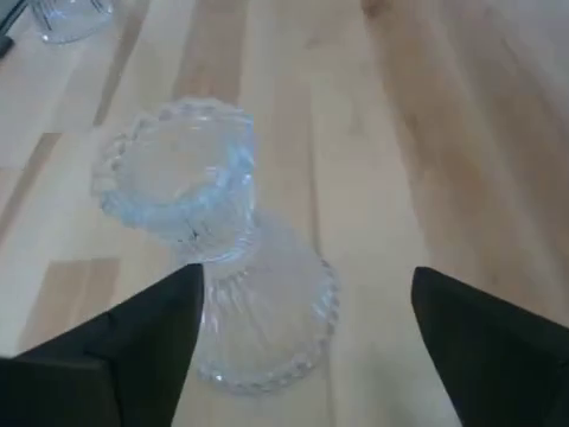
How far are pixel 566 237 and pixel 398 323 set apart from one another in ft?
0.25

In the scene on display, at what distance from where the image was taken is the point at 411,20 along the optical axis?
0.26 m

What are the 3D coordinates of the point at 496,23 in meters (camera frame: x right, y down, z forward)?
(0.134, -0.121, 0.248)

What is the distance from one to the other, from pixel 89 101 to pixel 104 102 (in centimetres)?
1.4

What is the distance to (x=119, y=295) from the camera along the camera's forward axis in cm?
17.0

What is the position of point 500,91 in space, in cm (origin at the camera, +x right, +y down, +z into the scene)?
(11.6, -6.5, 21.1)

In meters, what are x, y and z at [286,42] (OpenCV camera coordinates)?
(0.001, -0.120, 0.272)

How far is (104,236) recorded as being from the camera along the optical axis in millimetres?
192

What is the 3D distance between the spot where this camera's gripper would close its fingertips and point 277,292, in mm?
53

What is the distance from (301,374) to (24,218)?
0.567 feet

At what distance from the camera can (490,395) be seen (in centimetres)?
7.4

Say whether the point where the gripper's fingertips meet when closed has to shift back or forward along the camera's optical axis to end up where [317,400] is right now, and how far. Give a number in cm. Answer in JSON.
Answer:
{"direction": "forward", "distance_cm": 2.5}

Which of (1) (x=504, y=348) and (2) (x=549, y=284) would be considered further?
(2) (x=549, y=284)

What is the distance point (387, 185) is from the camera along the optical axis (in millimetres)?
185

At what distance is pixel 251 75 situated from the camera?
0.836ft

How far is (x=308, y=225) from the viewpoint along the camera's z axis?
7.01 inches

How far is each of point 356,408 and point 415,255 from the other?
0.213ft

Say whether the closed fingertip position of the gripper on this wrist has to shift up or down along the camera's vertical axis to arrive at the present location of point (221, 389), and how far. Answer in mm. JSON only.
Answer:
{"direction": "down", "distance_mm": 46}

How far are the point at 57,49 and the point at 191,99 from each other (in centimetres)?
16.4

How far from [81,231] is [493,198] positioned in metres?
0.20

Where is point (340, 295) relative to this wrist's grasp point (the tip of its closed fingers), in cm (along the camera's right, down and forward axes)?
(1.5, 1.4, 4.7)

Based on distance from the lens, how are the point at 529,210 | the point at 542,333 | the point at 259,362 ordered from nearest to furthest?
the point at 542,333, the point at 259,362, the point at 529,210

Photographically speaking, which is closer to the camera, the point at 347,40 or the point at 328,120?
the point at 328,120

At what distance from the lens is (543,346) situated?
0.205ft

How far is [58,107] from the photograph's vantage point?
0.878 feet

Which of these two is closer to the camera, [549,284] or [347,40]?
[549,284]

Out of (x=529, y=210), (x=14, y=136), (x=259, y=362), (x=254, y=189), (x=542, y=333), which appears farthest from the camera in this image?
(x=14, y=136)
